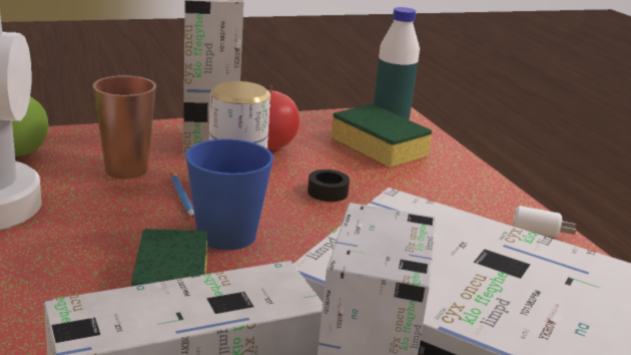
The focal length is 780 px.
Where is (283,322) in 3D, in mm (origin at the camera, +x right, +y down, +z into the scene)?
(-23, 105, 565)

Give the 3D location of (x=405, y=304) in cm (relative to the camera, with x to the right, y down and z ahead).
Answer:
(5.2, 7.3, 45.3)

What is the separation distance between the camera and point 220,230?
0.762 m

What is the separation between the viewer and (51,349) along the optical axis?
53.4 cm

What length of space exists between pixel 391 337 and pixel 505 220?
460 mm

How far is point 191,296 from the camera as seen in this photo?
577 millimetres

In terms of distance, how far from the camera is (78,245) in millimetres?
759

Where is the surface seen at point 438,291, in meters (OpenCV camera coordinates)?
(0.100, 0.093, 0.640)

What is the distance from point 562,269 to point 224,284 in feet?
0.983

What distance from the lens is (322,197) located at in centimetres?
89.1

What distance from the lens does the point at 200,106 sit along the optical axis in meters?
0.952

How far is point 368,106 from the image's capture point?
1083 millimetres

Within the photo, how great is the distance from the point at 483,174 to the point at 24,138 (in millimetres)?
566

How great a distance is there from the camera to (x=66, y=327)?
0.529 meters

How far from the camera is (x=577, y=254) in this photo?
0.717 meters
